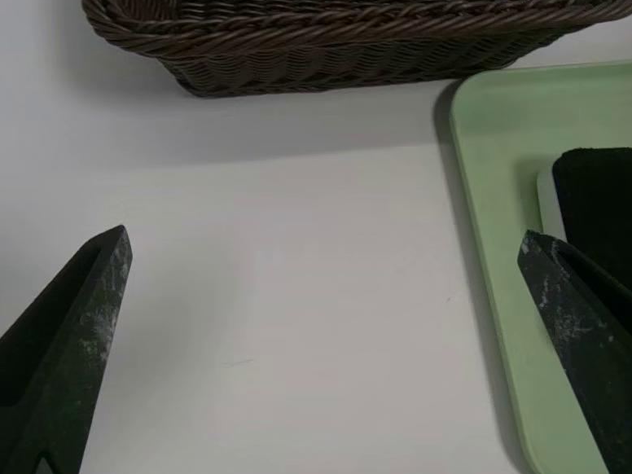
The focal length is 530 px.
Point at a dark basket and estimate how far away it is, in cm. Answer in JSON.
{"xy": [335, 22], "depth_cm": 25.9}
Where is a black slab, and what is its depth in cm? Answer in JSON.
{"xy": [612, 216], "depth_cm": 29.7}
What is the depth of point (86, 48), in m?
0.37
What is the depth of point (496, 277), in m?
0.32
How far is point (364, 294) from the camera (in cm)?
31.5
